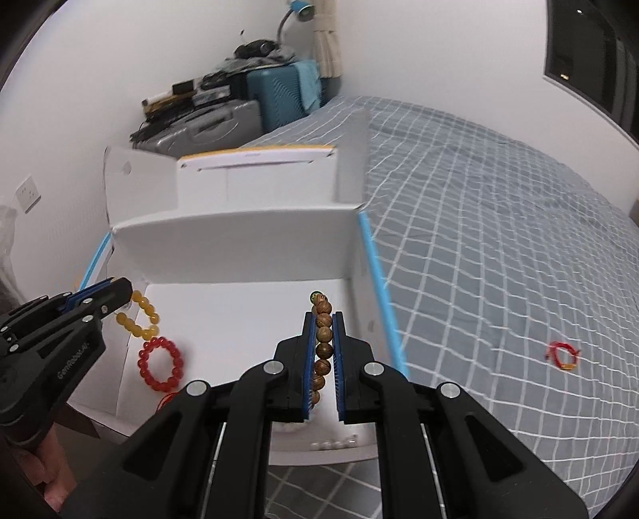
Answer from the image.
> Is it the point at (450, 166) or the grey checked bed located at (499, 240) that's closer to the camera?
grey checked bed located at (499, 240)
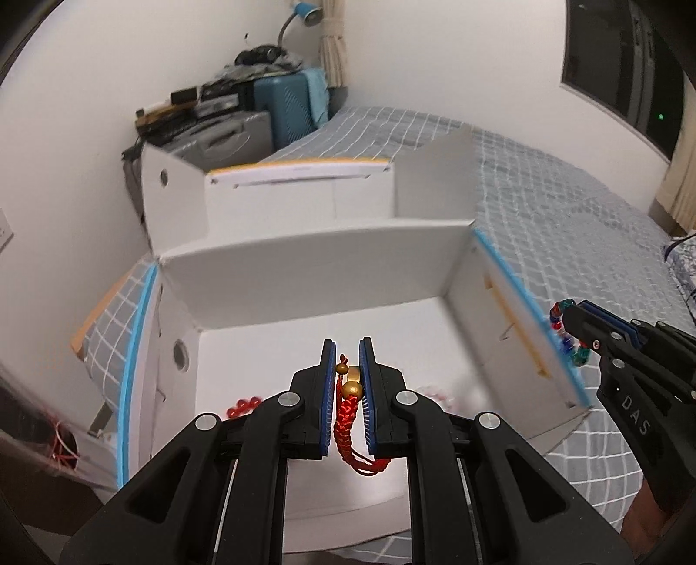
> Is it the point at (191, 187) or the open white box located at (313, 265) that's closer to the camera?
open white box located at (313, 265)
